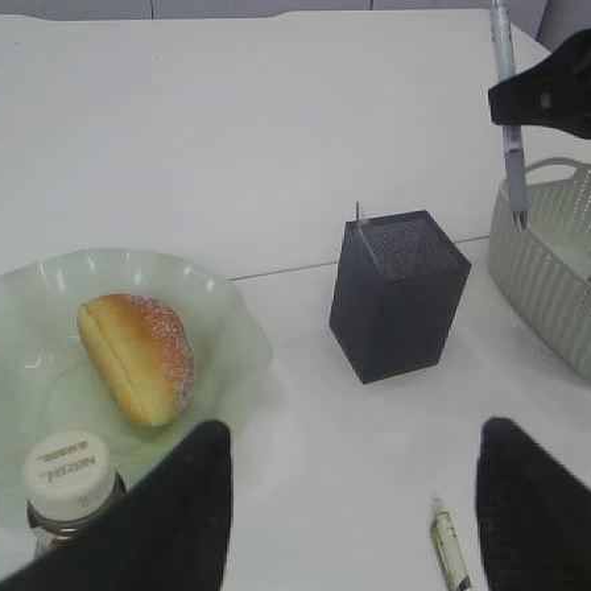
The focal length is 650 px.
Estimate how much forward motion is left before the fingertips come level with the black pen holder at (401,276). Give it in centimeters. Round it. 32
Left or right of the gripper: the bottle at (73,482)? left
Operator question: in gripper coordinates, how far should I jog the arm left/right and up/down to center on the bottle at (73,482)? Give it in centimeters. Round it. left 10, down 8
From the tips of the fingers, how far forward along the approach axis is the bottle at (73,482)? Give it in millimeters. 103
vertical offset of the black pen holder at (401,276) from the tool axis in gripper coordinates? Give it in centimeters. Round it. down 8
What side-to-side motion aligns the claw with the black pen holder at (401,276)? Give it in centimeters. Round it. right 4
